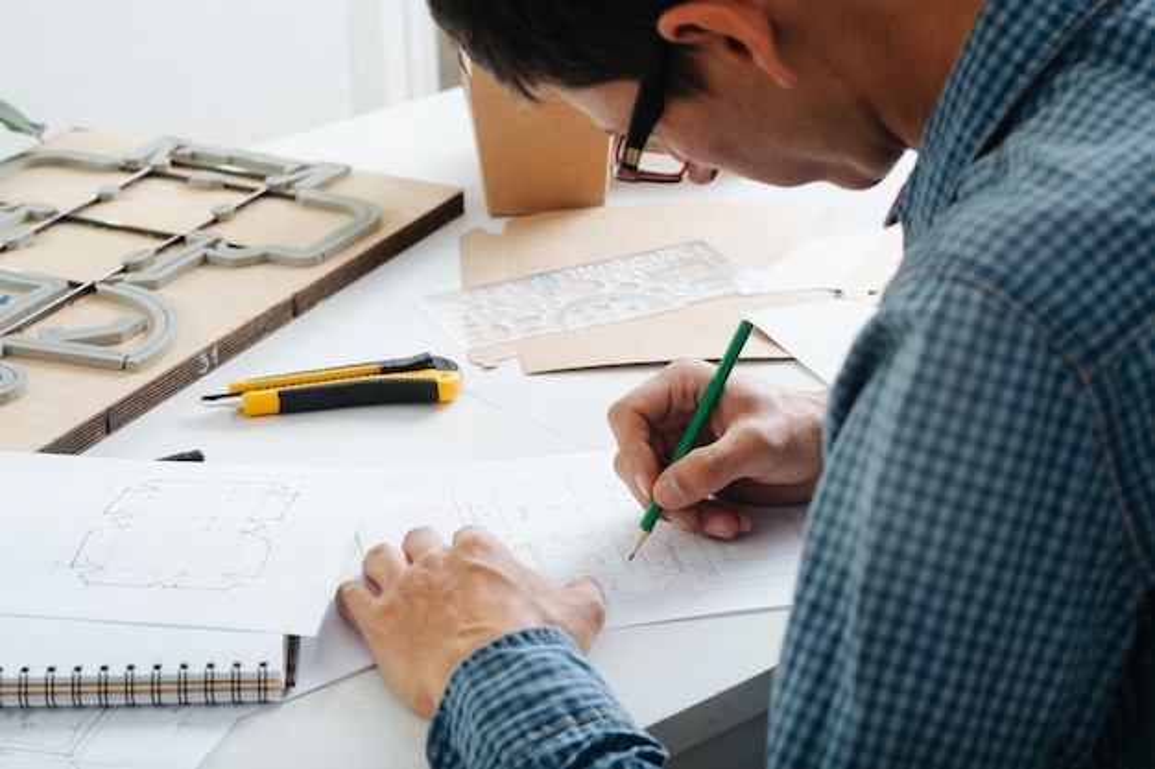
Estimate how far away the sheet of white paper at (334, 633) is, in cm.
81.5
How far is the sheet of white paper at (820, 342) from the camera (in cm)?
124.4
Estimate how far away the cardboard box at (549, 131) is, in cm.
149.7
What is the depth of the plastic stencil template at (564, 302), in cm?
130.5
